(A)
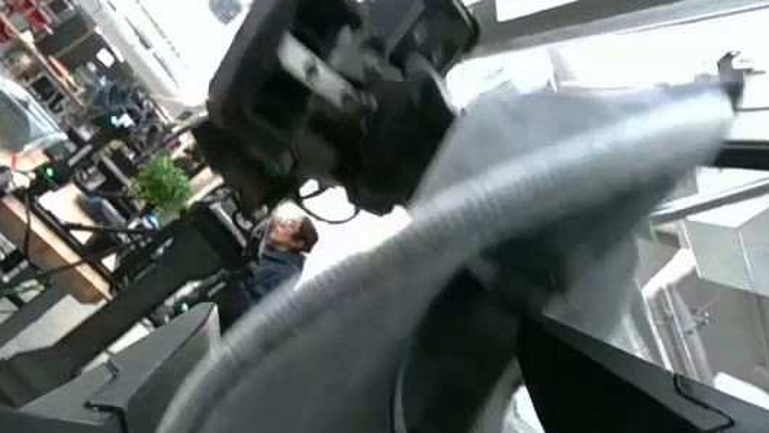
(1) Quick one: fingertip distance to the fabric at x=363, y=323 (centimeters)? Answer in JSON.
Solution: {"estimate_cm": 3.4}
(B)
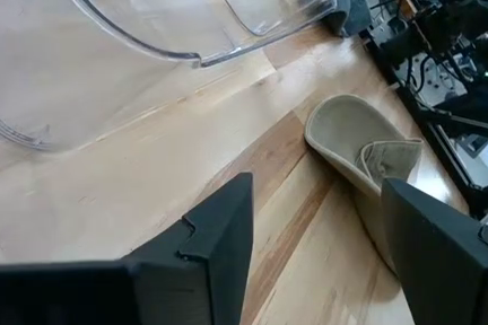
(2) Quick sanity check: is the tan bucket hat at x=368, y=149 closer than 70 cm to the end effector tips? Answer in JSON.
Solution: {"estimate": true}
